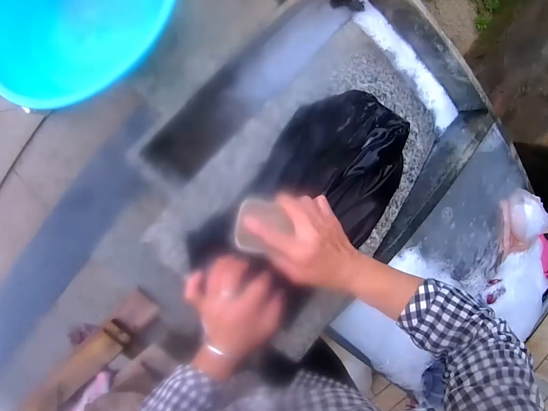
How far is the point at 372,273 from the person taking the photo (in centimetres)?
39.0

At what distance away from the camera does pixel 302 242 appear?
1.311ft

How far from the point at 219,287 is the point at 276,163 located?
0.182 metres

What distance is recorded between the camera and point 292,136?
18.60 inches

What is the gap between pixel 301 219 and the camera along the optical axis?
0.401 meters

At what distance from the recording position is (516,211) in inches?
23.00

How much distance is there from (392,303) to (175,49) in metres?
0.537

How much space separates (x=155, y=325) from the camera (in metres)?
1.235

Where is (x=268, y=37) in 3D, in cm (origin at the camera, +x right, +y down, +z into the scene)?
(-0.7, -30.7, 55.5)

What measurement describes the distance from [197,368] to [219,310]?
0.085 meters

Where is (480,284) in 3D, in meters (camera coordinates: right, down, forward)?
(0.443, 0.178, 0.602)

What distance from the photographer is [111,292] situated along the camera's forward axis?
1172 mm

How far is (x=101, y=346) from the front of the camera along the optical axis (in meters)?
1.166

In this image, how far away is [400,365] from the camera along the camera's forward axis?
577 mm

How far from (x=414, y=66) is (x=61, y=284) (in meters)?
1.443

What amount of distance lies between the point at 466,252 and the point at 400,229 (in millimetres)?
177

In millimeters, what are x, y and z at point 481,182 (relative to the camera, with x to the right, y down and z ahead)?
(408, -37, 561)
